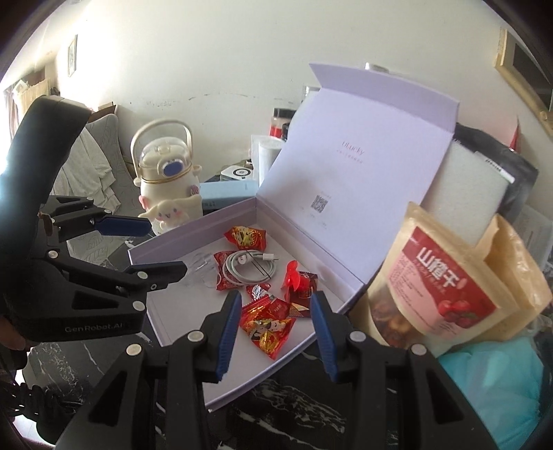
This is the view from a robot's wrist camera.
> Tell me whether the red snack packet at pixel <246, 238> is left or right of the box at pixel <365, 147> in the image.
left
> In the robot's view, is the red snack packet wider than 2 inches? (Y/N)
N
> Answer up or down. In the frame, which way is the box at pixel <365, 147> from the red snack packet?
up
